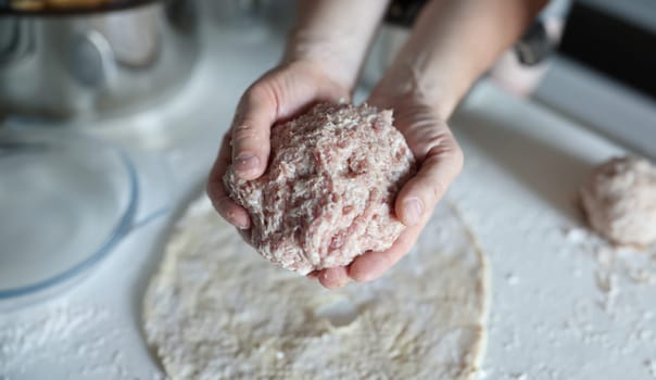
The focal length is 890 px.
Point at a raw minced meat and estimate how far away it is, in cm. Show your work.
Position in the image: (326, 188)
Edges: (259, 251), (393, 127)
Size in the image = sqrt((393 - 259)^2 + (251 - 127)^2) = 183 px
True size ≈ 11.5 cm
Depth = focal length * true size / size in the image = 890 * 11.5 / 183 = 55.9 cm
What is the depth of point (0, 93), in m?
0.781
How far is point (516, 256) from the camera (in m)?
0.695
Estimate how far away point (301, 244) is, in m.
0.546
